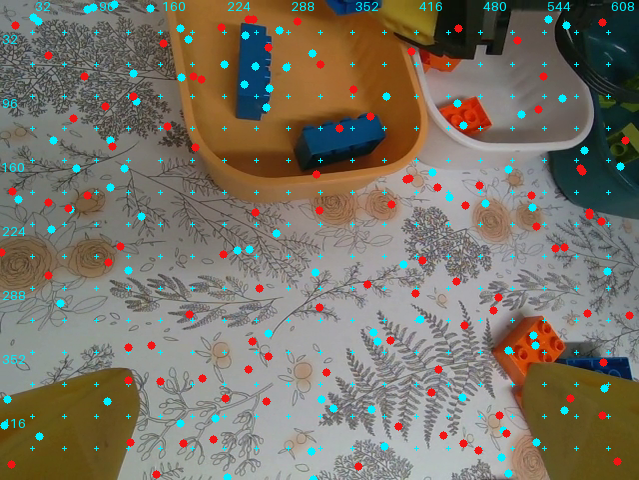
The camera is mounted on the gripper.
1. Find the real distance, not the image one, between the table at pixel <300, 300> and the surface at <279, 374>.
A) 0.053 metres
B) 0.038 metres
A) 0.053 metres
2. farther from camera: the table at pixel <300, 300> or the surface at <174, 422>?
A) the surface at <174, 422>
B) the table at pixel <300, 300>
B) the table at pixel <300, 300>
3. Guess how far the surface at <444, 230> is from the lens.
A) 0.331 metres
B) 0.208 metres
A) 0.331 metres
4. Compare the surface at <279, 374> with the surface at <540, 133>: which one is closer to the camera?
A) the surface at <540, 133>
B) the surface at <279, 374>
B) the surface at <279, 374>
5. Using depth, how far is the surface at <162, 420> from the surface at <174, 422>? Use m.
0.007 metres
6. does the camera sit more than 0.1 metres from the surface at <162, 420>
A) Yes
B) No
A) Yes
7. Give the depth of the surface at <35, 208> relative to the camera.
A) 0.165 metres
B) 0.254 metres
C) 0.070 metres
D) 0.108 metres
B) 0.254 metres
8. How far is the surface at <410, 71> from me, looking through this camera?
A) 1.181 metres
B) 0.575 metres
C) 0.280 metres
C) 0.280 metres
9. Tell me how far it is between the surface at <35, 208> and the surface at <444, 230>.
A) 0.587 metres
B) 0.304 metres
B) 0.304 metres
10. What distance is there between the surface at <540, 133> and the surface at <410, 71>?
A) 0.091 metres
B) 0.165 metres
B) 0.165 metres
